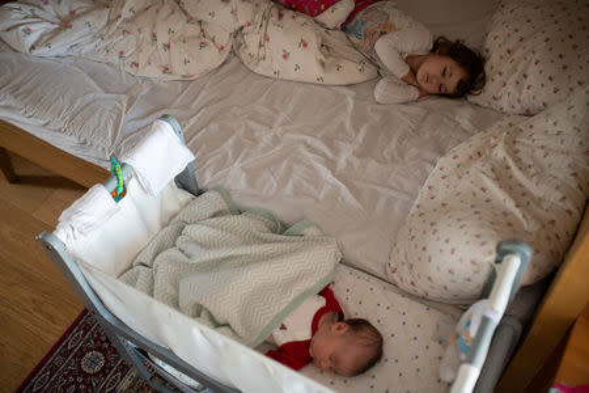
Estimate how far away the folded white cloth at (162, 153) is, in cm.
107.5
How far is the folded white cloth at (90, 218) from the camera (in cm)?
95.5
